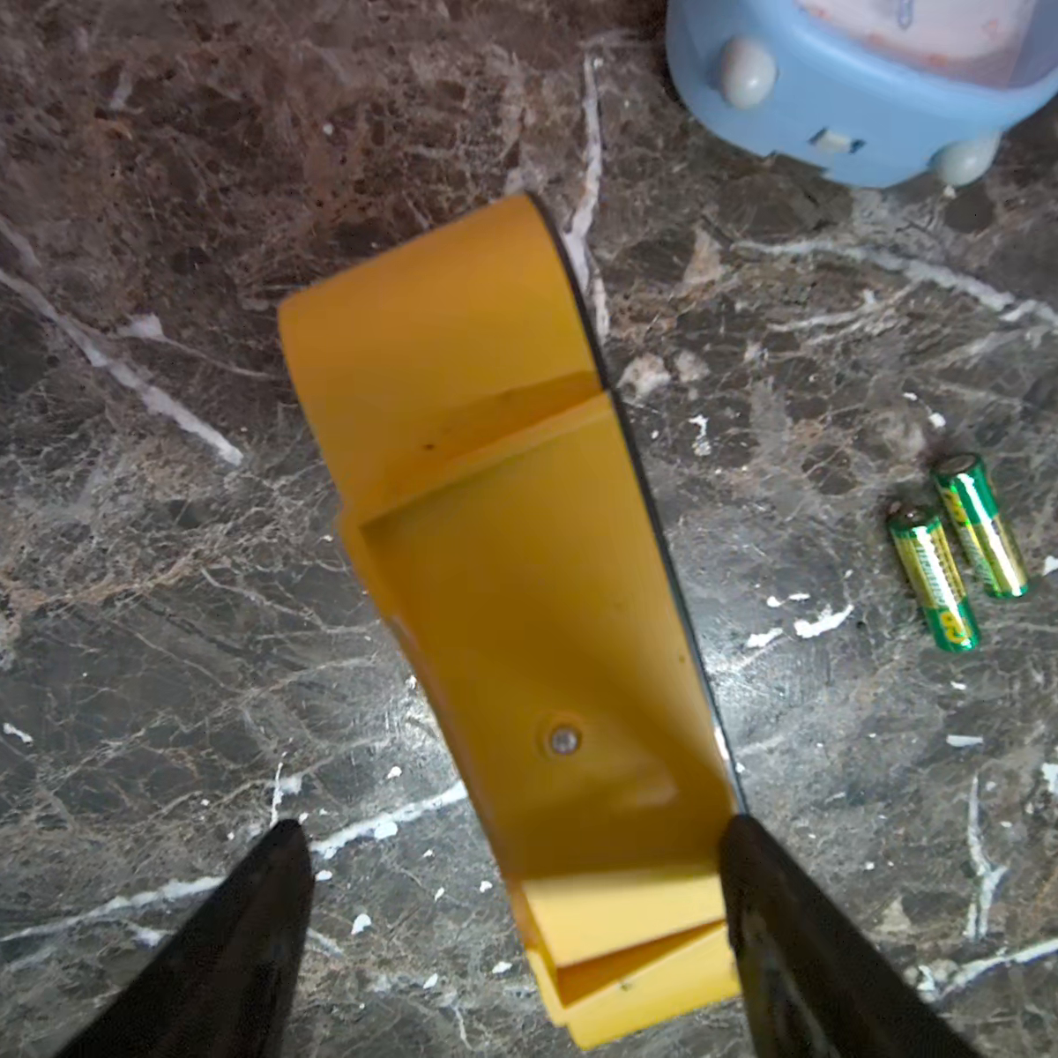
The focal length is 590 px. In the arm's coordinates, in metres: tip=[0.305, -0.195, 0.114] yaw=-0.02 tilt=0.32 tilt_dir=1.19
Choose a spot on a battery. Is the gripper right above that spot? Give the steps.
Battery: pixel (914, 523)
Where the gripper would land: (509, 849)
Error right in the image: about 0.141 m
Error up in the image: about 0.030 m
Image right, in the arm's axes = (cos(yaw), sin(yaw)) = (cos(-0.02), sin(-0.02)) = (1.000, -0.020)
Image up, in the arm's axes = (-sin(yaw), cos(yaw)) = (0.020, 1.000)
Move = error right * image right + error up * image up = 0.141 * (1.000, -0.020) + 0.030 * (0.020, 1.000) = (0.142, 0.027) m
New position = tip + move = (0.305, -0.195) + (0.142, 0.027) = (0.447, -0.168) m
Length of the move = sqrt(0.142^2 + 0.027^2) = 0.145 m
Lined up (within 0.02 m)? 0.145 >= 0.02, so no
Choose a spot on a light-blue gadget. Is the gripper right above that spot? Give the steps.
Light-blue gadget: pixel (815, 90)
Where the gripper would land: (509, 849)
Error right in the image: about 0.075 m
Error up in the image: about 0.131 m
Image right, in the arm's axes = (cos(yaw), sin(yaw)) = (cos(-0.02), sin(-0.02)) = (1.000, -0.020)
Image up, in the arm's axes = (-sin(yaw), cos(yaw)) = (0.020, 1.000)
Move = error right * image right + error up * image up = 0.075 * (1.000, -0.020) + 0.131 * (0.020, 1.000) = (0.078, 0.130) m
New position = tip + move = (0.305, -0.195) + (0.078, 0.130) = (0.383, -0.065) m
Length of the move = sqrt(0.078^2 + 0.130^2) = 0.152 m
Lined up (within 0.02 m)? 0.152 >= 0.02, so no
